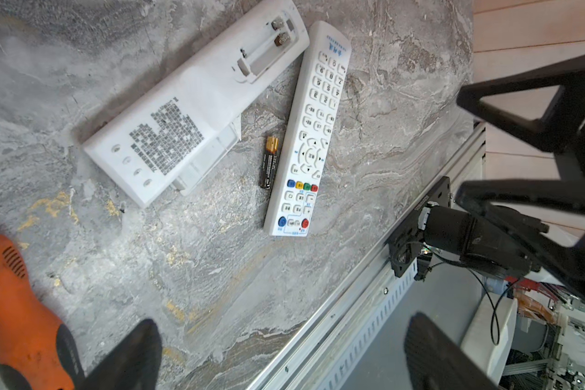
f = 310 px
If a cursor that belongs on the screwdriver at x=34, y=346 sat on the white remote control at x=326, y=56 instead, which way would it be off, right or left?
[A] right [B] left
[A] right
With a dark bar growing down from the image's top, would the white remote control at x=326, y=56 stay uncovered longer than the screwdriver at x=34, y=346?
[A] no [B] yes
[A] no
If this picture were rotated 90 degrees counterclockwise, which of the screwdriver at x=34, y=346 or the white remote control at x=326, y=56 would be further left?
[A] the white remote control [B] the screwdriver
[A] the white remote control
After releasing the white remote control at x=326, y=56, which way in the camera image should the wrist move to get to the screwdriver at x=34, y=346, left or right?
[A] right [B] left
[B] left
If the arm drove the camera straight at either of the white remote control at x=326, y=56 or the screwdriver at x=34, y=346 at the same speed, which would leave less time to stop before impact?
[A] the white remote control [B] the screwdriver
[B] the screwdriver
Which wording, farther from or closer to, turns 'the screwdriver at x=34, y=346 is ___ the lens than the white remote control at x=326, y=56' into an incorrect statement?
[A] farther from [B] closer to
[A] farther from
